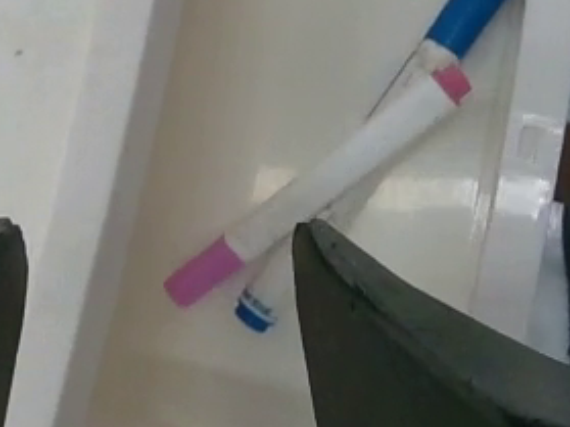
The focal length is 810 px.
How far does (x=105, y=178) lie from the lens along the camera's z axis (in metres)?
0.211

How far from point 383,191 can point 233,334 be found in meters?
0.072

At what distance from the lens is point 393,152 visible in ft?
0.904

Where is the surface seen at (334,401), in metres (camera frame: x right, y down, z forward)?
(0.007, 0.027, 0.123)

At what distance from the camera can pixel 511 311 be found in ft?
0.695

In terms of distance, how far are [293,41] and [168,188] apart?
0.071 metres

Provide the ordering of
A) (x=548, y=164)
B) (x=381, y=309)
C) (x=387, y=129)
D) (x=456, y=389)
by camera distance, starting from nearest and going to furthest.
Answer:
(x=456, y=389) → (x=381, y=309) → (x=548, y=164) → (x=387, y=129)

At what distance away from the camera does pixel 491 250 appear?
21.3cm

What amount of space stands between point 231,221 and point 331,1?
0.087 meters

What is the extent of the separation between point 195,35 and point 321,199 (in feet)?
0.259

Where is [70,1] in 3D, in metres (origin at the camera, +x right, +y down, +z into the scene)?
(-0.062, -0.062, 0.223)

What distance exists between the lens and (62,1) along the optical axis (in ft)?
0.734

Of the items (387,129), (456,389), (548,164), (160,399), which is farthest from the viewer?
(160,399)

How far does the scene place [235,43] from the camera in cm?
29.5

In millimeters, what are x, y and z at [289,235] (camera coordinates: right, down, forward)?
(1, 7, 281)

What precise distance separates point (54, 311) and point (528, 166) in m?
0.128

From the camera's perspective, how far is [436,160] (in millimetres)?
279

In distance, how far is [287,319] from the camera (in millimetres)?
285

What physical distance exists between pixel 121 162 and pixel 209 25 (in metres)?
0.103

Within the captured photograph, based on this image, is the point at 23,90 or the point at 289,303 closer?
the point at 23,90

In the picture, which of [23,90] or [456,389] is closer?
[456,389]

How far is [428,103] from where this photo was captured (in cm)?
27.2

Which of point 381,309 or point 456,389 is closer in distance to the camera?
point 456,389
